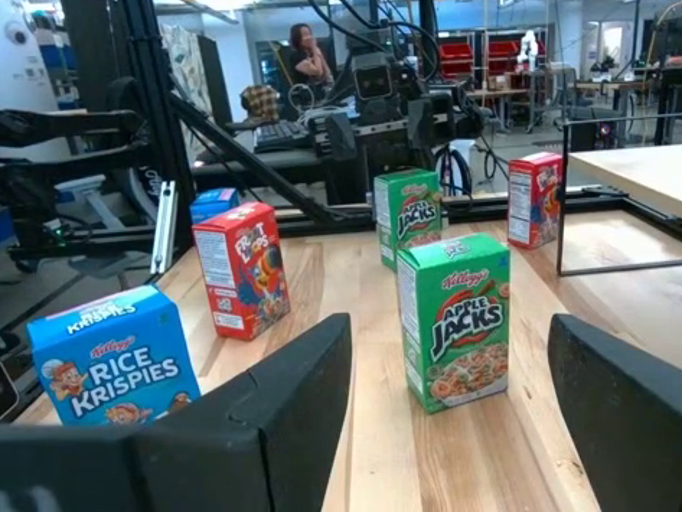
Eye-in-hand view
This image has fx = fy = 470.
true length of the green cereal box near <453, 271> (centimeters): 12.7
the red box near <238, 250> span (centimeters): 12.6
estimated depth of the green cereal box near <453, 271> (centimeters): 31.7
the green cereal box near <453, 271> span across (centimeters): 7.9
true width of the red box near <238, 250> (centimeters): 7.5
